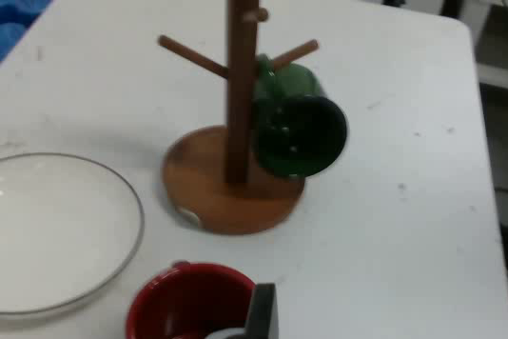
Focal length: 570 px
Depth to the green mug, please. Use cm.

52.8 centimeters.

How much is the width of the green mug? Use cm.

8.0 centimeters.

